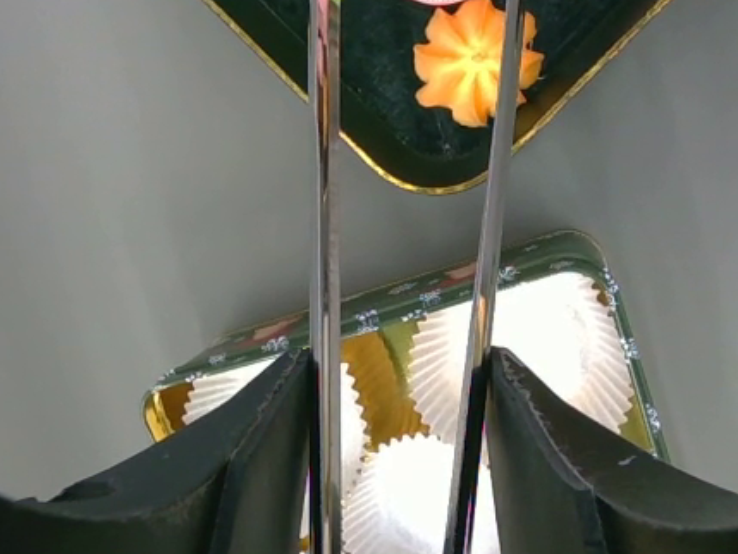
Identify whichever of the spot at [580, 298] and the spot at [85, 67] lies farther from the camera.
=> I think the spot at [85, 67].
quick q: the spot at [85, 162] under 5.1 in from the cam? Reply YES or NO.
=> NO
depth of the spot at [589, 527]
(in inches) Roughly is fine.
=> Close to 3 in.
